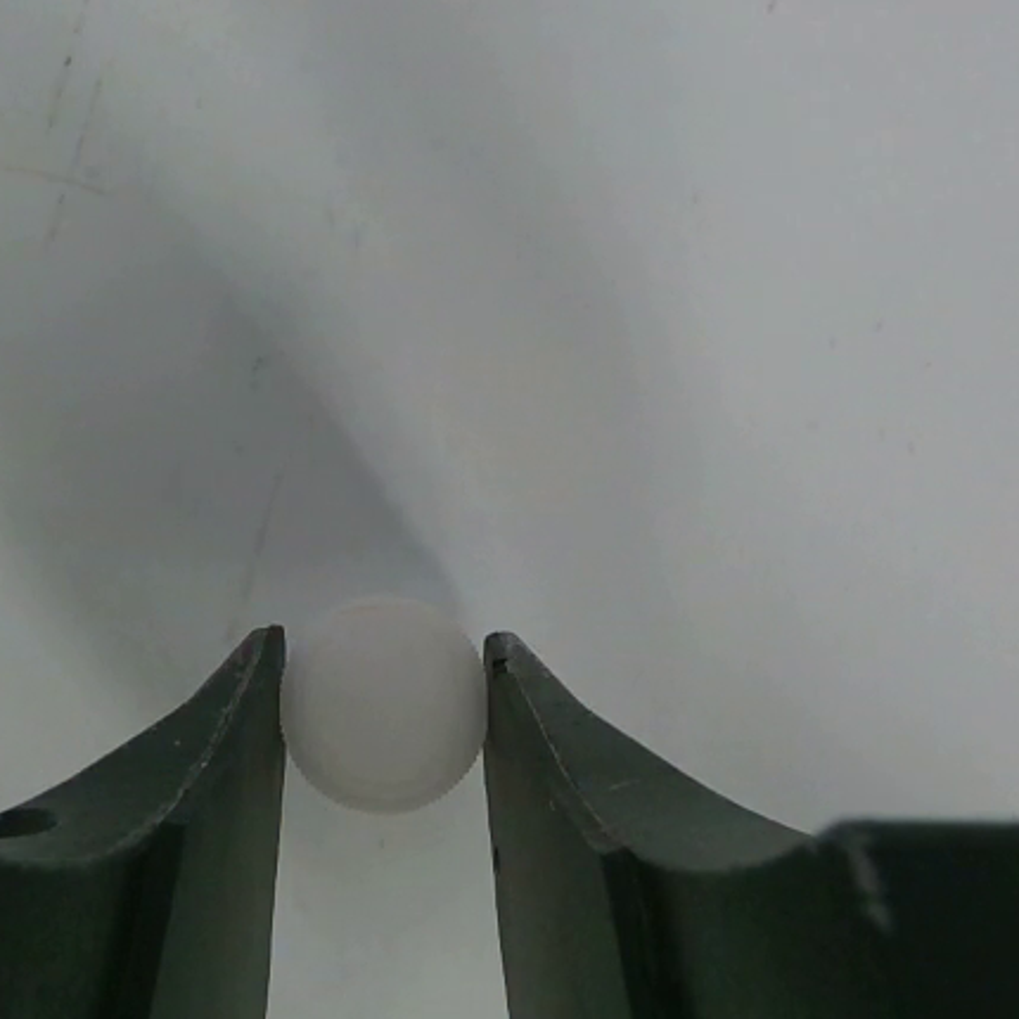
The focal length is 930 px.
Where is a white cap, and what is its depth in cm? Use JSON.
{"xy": [385, 700], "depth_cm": 13.7}
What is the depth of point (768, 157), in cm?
15.2
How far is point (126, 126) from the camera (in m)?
0.154
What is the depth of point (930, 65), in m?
0.149
